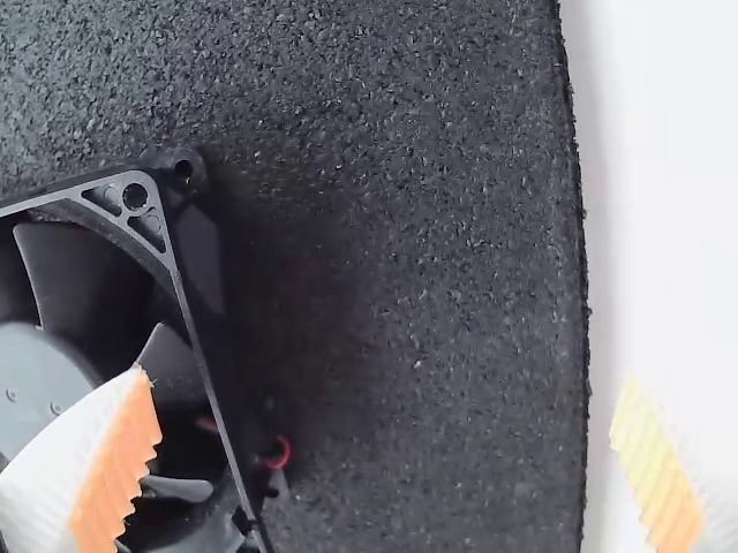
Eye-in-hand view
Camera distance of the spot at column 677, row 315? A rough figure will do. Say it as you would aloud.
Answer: fourteen centimetres
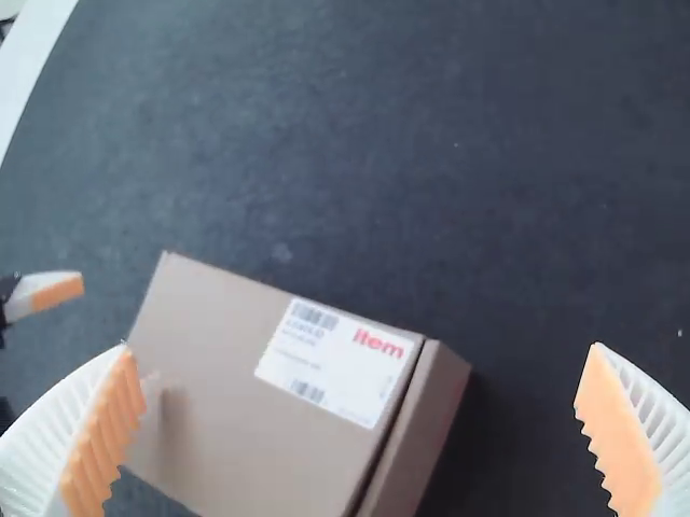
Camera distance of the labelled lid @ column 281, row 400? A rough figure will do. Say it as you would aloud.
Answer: twenty-eight centimetres
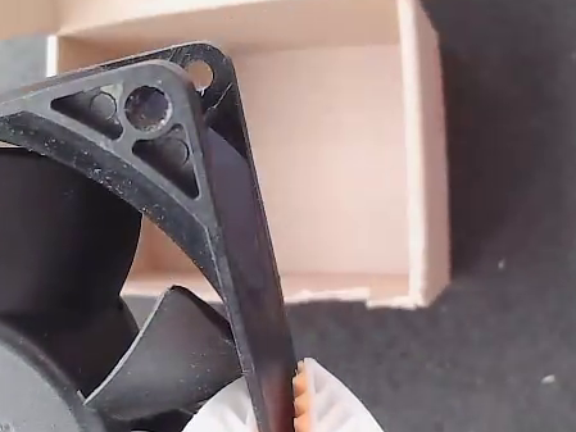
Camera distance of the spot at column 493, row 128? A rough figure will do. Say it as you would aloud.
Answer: thirty-four centimetres
